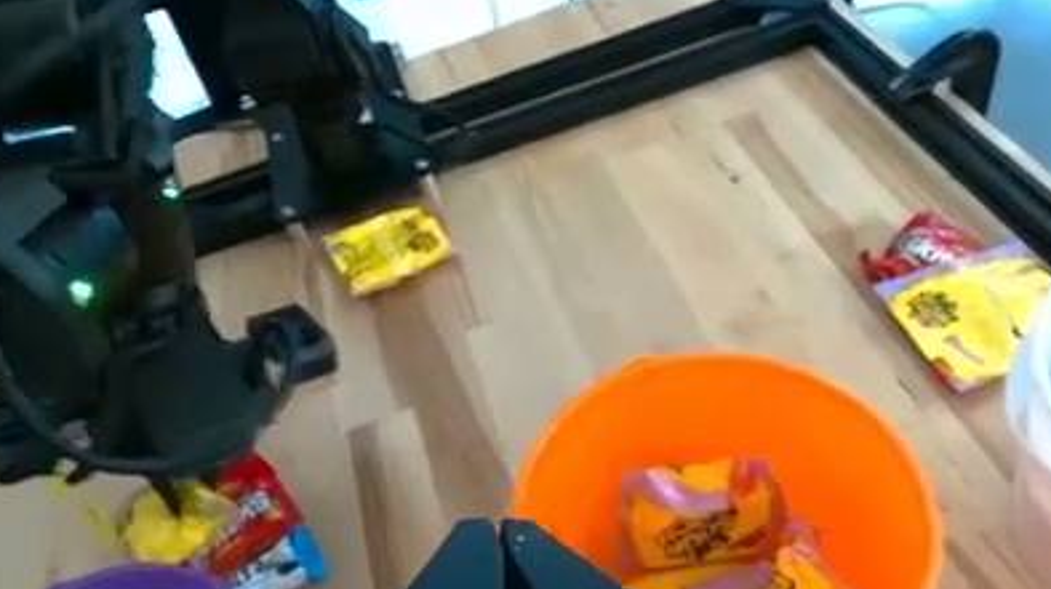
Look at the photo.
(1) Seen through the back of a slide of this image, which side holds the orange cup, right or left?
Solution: Left.
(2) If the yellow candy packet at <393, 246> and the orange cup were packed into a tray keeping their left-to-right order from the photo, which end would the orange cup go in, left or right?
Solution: Right.
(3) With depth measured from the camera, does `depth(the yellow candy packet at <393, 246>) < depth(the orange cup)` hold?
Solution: No.
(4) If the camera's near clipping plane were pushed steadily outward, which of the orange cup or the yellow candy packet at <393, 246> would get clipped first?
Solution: The orange cup.
